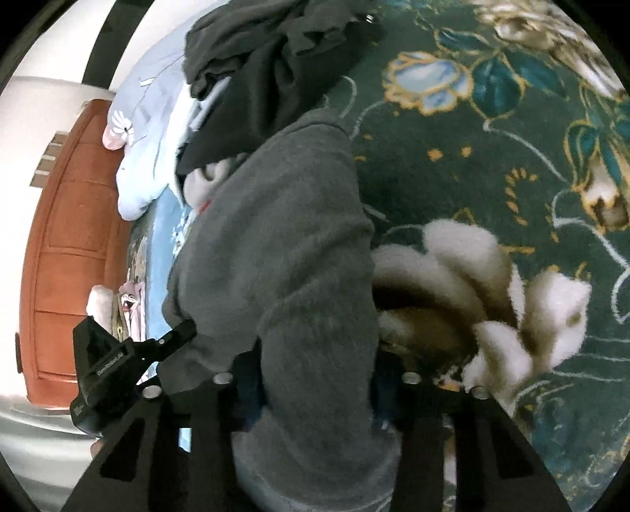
From where the picture was taken, the patterned green carpet at (491, 157) is about 9.2 centimetres away.
The patterned green carpet at (491, 157) lies at a distance from the surface at (494, 247) of about 5.0 centimetres.
Of the surface at (160, 125) and the surface at (392, 118), the one in front from the camera's view is the surface at (392, 118).
As the crow flies, the surface at (392, 118) to the surface at (160, 125) is 60.2 centimetres.
As the crow flies, the surface at (381, 279) to the surface at (167, 268) is 44.9 centimetres.
By my estimate, the surface at (167, 268) is 42.8 centimetres from the camera.
The depth of the surface at (381, 279) is 12.9 centimetres.
Measured in 3D, the distance from the surface at (513, 210) to the surface at (260, 225) is 12.8 centimetres.
